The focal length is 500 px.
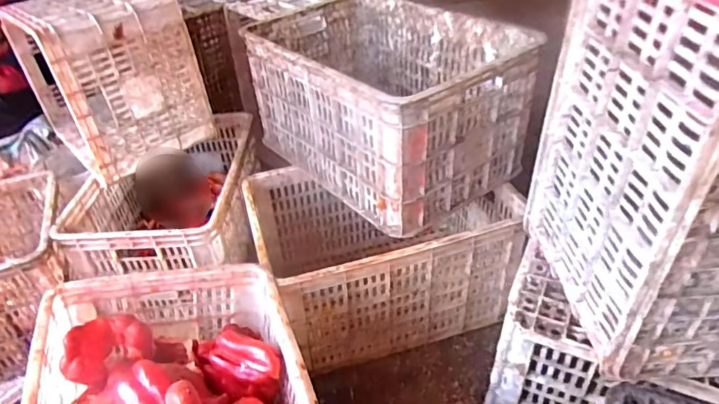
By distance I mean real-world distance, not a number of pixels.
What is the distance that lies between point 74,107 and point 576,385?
1.03 meters

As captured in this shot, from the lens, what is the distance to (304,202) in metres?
1.21

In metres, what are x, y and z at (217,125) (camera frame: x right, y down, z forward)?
(-0.390, -0.210, 1.345)

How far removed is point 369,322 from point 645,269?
559mm

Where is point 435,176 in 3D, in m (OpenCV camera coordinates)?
(0.131, -0.045, 0.892)

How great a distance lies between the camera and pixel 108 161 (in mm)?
1056

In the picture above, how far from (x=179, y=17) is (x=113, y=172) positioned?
36.5cm

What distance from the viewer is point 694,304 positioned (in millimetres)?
590

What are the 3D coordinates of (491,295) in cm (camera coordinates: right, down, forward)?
(27.8, 20.0, 109.6)

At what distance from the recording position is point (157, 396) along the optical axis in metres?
0.64

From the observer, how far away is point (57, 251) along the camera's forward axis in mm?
1013

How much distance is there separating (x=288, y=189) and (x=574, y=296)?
649mm

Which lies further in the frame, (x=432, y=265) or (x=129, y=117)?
(x=129, y=117)

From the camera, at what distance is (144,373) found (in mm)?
663

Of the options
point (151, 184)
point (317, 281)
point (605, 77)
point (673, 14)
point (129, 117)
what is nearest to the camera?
point (673, 14)

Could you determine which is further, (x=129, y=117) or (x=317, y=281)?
(x=129, y=117)

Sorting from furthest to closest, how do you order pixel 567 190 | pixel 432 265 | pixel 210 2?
pixel 210 2
pixel 432 265
pixel 567 190

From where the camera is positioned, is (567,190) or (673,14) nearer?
(673,14)

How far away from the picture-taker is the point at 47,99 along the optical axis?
134.5 cm

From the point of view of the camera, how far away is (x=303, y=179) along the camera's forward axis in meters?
1.17

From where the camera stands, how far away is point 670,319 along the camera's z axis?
0.60m

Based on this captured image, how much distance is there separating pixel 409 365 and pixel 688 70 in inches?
29.78

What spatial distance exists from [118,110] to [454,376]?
0.90 metres
